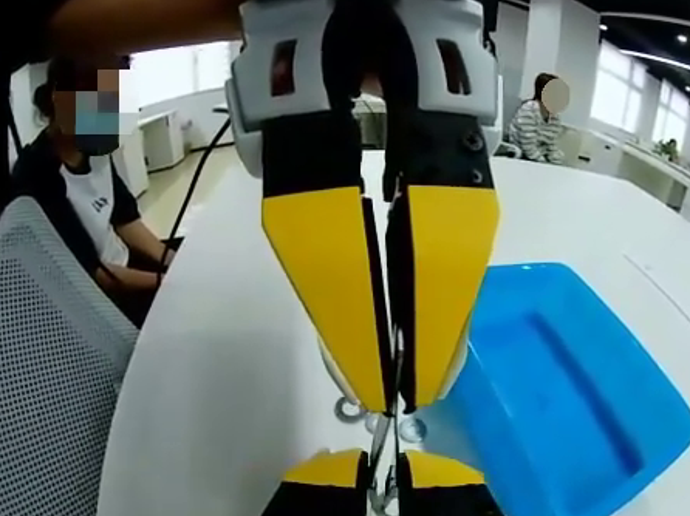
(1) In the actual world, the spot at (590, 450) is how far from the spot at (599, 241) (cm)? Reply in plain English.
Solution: A string stretched from the spot at (590, 450) to the spot at (599, 241) would measure 35.2 cm.
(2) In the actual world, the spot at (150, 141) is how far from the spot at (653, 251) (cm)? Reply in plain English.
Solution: A string stretched from the spot at (150, 141) to the spot at (653, 251) would measure 449.1 cm.
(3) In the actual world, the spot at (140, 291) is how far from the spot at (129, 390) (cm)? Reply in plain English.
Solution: A string stretched from the spot at (140, 291) to the spot at (129, 390) would measure 50.7 cm.
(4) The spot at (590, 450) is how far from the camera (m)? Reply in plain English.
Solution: The spot at (590, 450) has a depth from the camera of 0.129 m.
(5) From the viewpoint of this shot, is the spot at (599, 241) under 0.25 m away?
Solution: no
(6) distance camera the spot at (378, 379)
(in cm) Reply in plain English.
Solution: The distance from the camera to the spot at (378, 379) is 6.1 cm.
